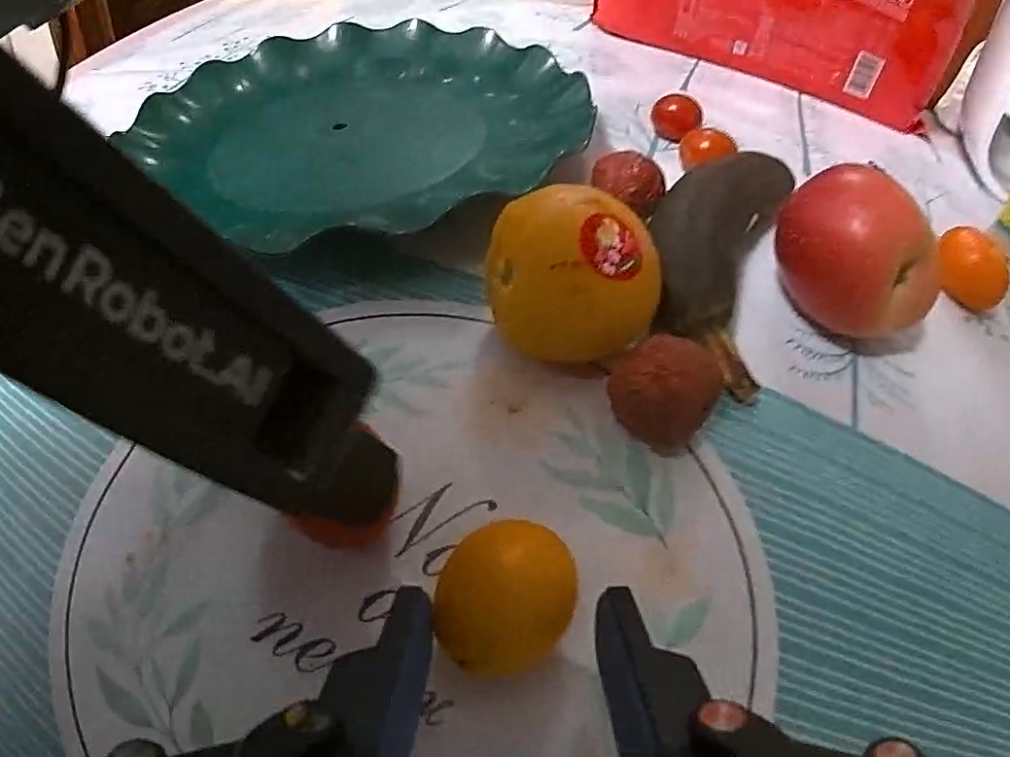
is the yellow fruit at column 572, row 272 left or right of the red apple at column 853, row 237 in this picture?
Left.
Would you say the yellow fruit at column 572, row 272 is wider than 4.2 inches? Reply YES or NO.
NO.
